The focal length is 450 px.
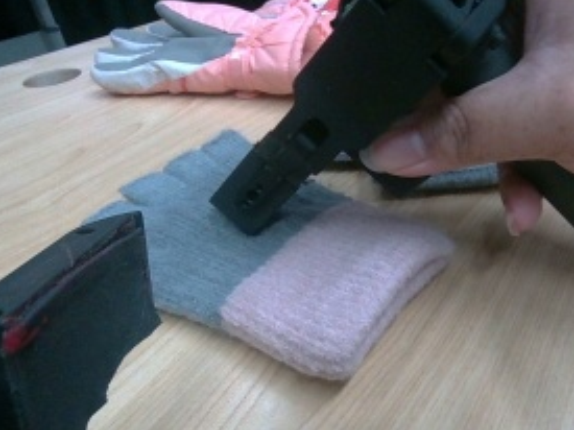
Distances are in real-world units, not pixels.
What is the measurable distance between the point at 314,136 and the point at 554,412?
11.1 centimetres

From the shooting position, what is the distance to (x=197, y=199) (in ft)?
0.720

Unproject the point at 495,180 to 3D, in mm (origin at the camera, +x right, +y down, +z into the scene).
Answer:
(106, -17, 220)

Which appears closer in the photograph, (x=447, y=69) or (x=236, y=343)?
(x=447, y=69)

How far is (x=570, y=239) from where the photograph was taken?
185 mm

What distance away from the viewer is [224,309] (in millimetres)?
162

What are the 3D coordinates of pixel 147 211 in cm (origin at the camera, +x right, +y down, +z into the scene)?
(-6.5, -0.1, 21.8)

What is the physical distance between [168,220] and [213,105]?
0.523 feet

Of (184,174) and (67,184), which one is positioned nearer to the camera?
(184,174)

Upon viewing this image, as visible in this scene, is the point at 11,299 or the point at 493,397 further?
the point at 493,397

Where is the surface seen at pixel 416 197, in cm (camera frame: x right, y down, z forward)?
(6.5, -0.9, 22.3)

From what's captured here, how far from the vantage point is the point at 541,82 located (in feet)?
0.383

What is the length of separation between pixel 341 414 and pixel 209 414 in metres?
0.041

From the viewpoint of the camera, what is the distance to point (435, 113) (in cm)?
13.4

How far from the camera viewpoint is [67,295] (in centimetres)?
7.0

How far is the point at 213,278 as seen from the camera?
177 millimetres

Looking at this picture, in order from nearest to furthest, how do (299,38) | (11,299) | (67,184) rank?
1. (11,299)
2. (67,184)
3. (299,38)

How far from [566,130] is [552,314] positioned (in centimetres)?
7.4

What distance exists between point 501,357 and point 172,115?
27.3 centimetres

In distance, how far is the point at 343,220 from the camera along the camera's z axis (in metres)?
0.190

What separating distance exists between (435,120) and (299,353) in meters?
0.084

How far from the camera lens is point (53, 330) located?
0.067 meters

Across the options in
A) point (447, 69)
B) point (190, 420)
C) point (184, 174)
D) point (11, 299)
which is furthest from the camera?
point (184, 174)
